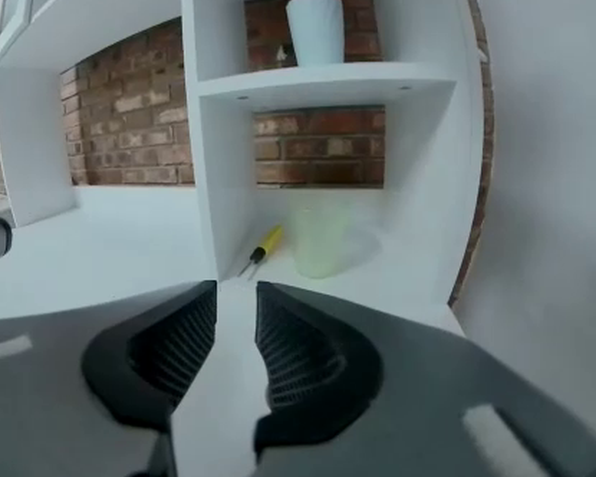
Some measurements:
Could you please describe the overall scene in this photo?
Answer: A gripper with dark, ridged fingers reaches towards a white shelving unit. A few items sit on the shelves, and a brick surface is visible behind them.
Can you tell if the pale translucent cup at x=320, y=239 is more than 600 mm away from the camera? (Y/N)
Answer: N.
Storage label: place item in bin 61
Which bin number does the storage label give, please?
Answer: Bin 61
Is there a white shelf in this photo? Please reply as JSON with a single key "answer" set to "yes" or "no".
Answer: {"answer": "yes"}
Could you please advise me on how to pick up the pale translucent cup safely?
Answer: Grip it gently by its sides and keep it upright as you lift it.
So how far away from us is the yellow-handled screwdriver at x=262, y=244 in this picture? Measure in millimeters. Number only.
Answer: 342
